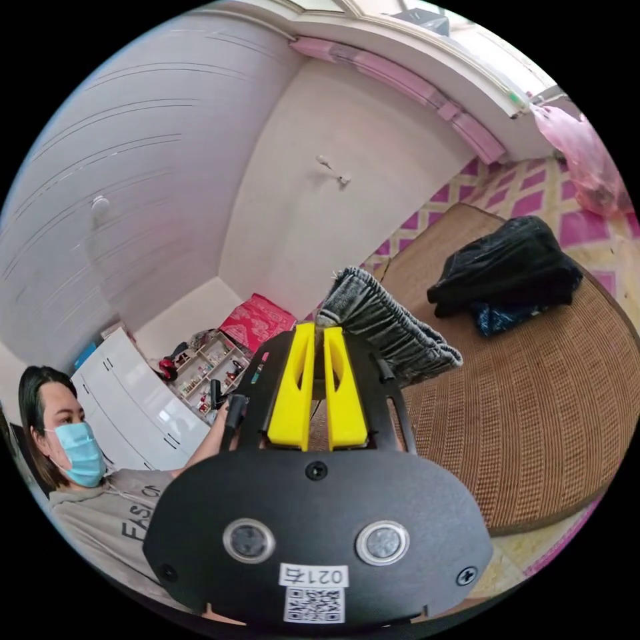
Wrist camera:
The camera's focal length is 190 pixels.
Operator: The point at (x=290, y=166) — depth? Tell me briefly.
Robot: Depth: 2.01 metres.
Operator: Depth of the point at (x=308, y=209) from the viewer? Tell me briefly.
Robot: Roughly 2.40 metres from the viewpoint.
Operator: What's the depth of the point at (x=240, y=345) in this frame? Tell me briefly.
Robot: Roughly 3.63 metres from the viewpoint.
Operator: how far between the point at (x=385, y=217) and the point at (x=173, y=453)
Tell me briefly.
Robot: Around 4.38 metres.
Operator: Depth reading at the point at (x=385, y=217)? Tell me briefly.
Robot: Depth: 2.08 metres.
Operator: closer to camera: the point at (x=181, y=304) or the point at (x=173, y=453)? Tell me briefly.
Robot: The point at (x=173, y=453) is nearer.
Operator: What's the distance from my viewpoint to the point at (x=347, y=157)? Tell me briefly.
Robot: Around 1.71 metres.
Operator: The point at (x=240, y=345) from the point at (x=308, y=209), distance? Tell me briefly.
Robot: About 2.78 metres apart.
